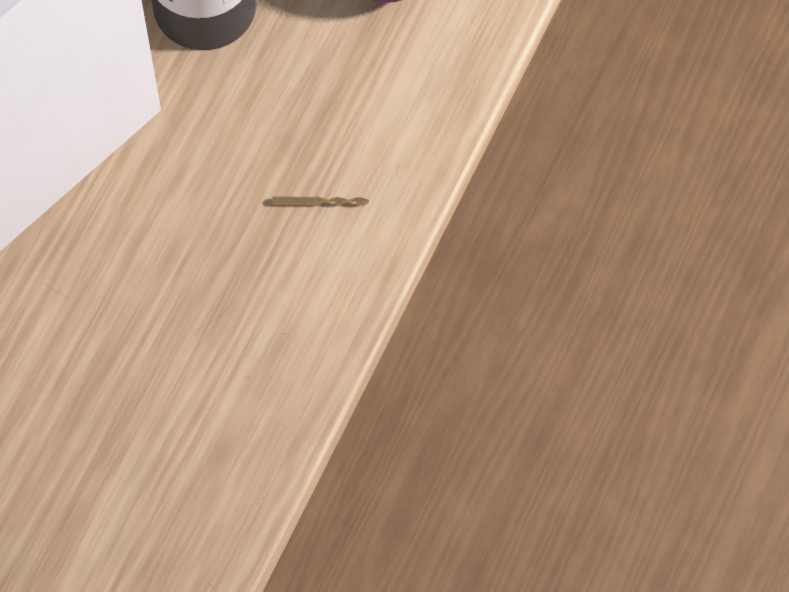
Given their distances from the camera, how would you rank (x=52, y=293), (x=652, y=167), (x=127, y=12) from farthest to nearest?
1. (x=652, y=167)
2. (x=52, y=293)
3. (x=127, y=12)

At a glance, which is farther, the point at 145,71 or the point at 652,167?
the point at 652,167

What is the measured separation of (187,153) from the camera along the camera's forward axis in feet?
4.289

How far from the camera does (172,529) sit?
122.9cm

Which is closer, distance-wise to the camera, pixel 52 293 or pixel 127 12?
pixel 127 12

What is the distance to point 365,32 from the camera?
4.385 feet

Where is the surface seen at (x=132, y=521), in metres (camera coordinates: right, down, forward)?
(-0.139, 0.120, 1.230)

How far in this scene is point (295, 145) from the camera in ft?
4.298

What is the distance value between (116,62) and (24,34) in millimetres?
110

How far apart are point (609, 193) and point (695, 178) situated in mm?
85

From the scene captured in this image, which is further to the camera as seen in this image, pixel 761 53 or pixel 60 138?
pixel 761 53

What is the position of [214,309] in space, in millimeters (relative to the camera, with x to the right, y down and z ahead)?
(-99, 7, 1274)

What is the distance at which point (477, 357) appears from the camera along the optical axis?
2.161 metres

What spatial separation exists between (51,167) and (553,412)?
0.964m

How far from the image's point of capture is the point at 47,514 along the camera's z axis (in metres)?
1.231

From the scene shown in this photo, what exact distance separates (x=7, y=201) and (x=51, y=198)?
0.046m

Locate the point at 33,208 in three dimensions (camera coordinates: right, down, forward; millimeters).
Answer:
(-200, -48, 1277)

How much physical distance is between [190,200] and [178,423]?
0.430 feet

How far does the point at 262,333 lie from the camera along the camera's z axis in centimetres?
127.0

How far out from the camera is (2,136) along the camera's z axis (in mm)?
1183

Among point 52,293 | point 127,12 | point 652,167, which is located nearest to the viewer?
point 127,12

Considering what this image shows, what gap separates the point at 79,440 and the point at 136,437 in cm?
3.1

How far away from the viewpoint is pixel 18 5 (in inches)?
43.09
